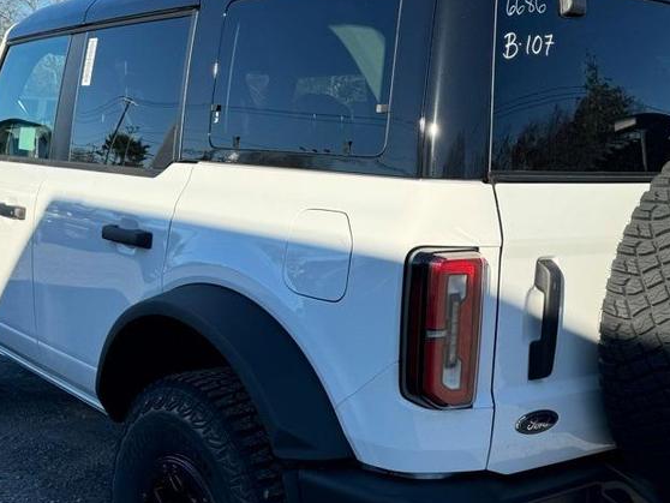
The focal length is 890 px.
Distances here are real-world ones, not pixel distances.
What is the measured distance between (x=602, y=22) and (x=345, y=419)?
118 centimetres

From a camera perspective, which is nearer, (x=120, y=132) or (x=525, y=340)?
(x=525, y=340)

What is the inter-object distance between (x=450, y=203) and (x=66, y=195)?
1688 mm

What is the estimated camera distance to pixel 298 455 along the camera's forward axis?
6.55 feet

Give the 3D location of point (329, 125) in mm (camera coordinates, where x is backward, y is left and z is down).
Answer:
(-2197, 13, -306)

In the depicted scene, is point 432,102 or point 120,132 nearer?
point 432,102

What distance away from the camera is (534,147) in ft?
6.78

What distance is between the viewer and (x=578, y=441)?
2.10 m

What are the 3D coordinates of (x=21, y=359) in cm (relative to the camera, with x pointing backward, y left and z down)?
(-366, 129, 44)

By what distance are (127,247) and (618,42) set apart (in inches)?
59.6

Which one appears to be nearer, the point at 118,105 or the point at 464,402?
the point at 464,402

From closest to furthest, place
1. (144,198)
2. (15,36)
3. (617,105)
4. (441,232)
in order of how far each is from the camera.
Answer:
1. (441,232)
2. (617,105)
3. (144,198)
4. (15,36)

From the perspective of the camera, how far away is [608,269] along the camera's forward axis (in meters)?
2.11

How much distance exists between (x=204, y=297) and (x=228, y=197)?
10.7 inches

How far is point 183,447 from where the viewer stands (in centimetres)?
229

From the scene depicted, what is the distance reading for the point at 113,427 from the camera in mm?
4584

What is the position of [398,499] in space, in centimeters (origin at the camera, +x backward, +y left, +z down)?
(-189, -14, 53)

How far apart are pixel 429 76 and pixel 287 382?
2.48 ft

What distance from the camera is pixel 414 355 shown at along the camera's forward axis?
188 cm

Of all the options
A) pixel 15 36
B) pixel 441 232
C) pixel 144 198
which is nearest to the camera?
pixel 441 232

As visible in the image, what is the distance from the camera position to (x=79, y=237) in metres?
2.99

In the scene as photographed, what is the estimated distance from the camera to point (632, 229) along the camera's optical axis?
2011 millimetres

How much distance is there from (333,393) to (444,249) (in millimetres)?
430
